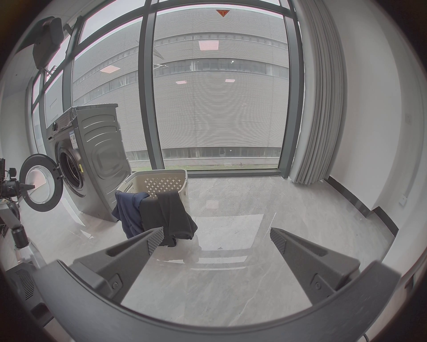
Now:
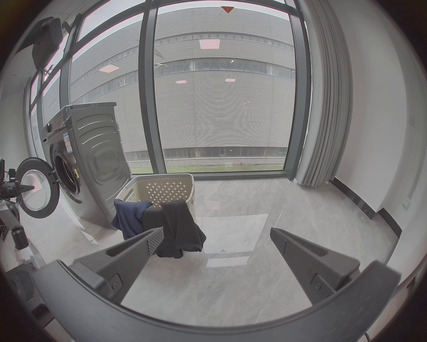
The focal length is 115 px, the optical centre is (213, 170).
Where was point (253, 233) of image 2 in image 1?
[244, 227]
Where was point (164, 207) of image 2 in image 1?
[159, 197]
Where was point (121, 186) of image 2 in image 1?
[122, 180]
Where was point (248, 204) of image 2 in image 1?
[241, 199]
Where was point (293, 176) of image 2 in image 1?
[287, 174]
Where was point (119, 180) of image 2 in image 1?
[120, 176]
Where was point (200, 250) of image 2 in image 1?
[191, 238]
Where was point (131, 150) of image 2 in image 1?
[132, 149]
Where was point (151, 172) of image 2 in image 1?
[150, 170]
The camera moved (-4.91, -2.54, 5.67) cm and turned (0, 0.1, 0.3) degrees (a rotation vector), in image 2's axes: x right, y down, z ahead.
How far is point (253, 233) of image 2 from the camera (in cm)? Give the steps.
Same point in image 1: (244, 227)
Lens distortion: too large to triangulate
Depth by eye ~ 65.6 cm
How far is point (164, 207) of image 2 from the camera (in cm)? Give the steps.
Same point in image 1: (159, 197)
Lens distortion: too large to triangulate
Depth by eye ~ 41.5 cm
